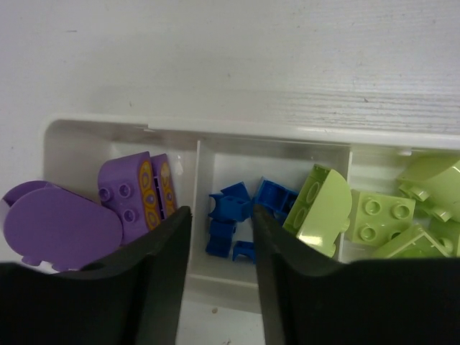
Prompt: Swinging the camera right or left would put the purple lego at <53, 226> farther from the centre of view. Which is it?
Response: Right.

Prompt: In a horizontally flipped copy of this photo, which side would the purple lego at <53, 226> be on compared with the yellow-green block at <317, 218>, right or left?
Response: Right.

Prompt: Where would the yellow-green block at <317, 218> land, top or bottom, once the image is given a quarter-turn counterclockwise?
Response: Top.

